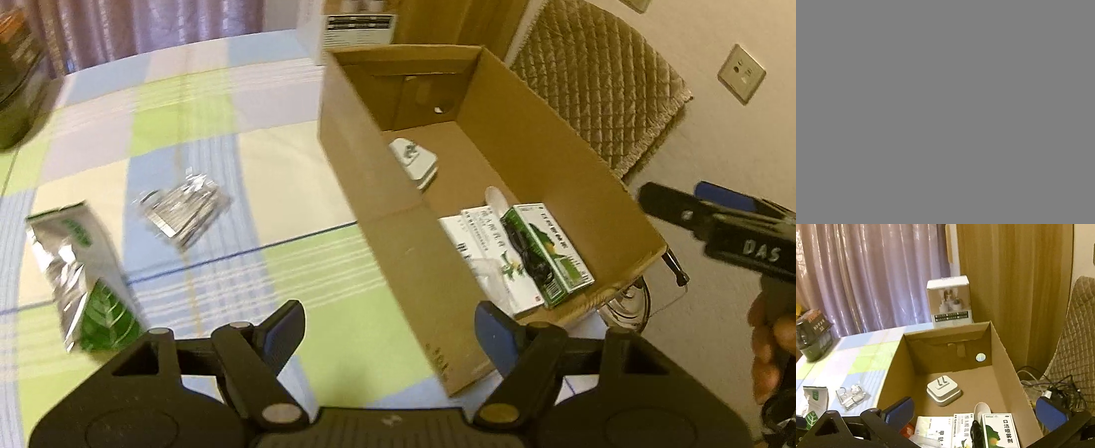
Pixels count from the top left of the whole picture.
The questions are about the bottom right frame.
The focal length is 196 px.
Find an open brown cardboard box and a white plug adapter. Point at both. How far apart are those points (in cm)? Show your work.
Open brown cardboard box: pixel (1001, 351), depth ≈ 37.8 cm
White plug adapter: pixel (943, 392), depth ≈ 41.4 cm
Offset across the image ≈ 14.9 cm
Depth offset = 41.4 - 37.8 = 3.6 cm
Distance = √(offset across the image² + depth offset²) = √(14.9² + 3.6²) = 15.3 cm
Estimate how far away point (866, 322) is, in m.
1.561
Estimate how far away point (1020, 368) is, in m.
1.014
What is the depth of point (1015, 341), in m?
0.918
